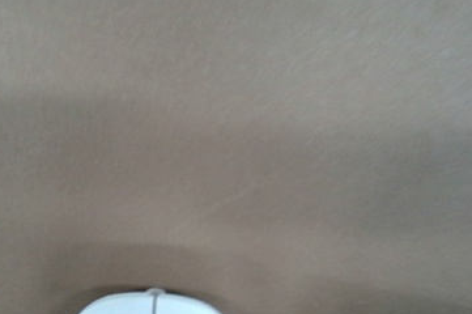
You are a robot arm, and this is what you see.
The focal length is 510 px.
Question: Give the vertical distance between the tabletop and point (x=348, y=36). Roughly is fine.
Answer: 0mm

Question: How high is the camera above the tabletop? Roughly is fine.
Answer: 151mm

